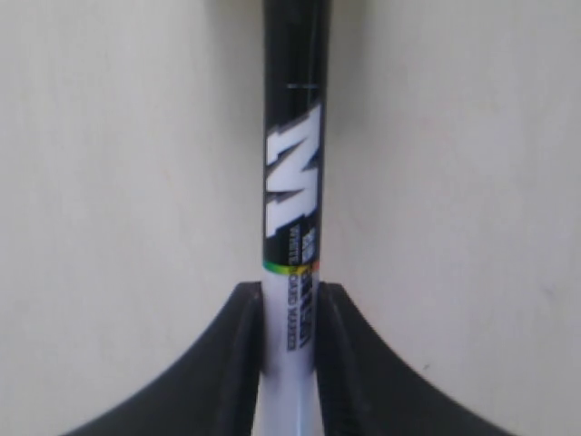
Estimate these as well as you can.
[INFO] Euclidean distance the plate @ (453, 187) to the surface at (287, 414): plate not found
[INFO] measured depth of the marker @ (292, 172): 10cm
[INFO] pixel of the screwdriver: not in the image
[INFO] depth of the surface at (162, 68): 16cm
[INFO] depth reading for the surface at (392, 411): 6cm
